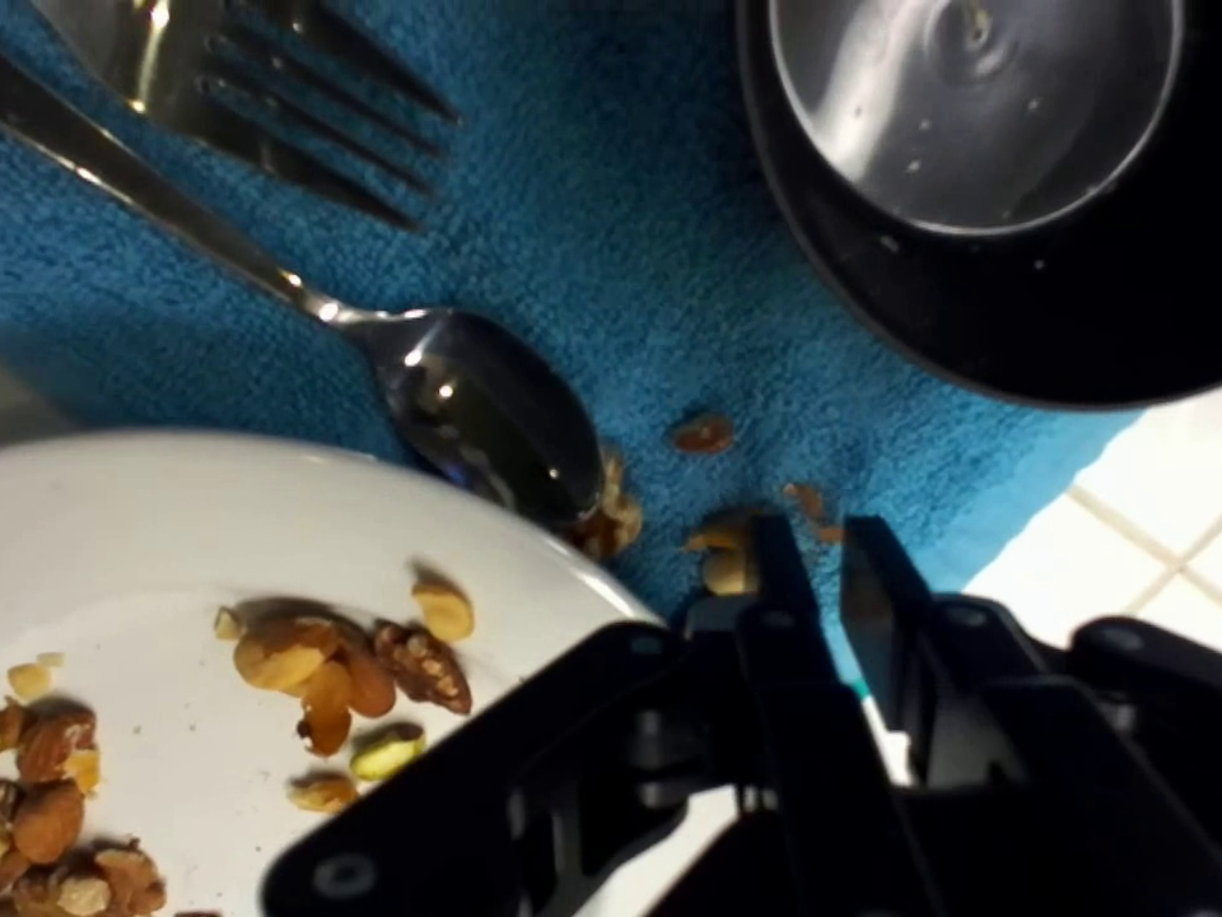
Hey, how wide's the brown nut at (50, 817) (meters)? 0.018m
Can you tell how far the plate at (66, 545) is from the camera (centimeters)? 16.3cm
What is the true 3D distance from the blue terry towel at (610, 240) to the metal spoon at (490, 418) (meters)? 0.038m
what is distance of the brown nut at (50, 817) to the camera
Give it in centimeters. 19.2cm
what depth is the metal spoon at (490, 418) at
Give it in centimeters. 16.8cm
